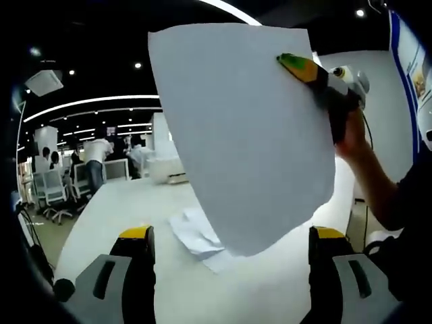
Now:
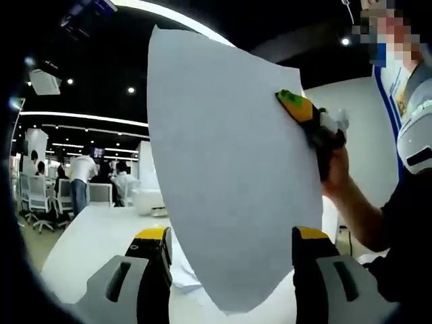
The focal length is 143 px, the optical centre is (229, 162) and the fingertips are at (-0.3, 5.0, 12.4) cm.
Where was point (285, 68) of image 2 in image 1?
[290, 30]
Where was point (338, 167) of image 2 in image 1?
[353, 131]
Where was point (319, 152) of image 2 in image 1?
[331, 113]
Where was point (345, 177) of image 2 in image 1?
[360, 142]
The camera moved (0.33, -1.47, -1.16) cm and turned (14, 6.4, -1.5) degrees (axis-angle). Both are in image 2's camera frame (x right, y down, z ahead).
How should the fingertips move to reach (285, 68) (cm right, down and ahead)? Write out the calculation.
Match in image 1: (290, 30)
Lens distortion: too large to triangulate
Estimated depth ≈ 16.0 cm
Right of the camera ≈ 8.0 cm
Down from the camera ≈ -13.4 cm
From the fingertips = (right, down, depth) − fingertips = (8.0, -13.4, 16.0) − (-0.3, 5.0, 12.4) = (8.3, -18.4, 3.6) cm
Is that point where the fingertips would close? no
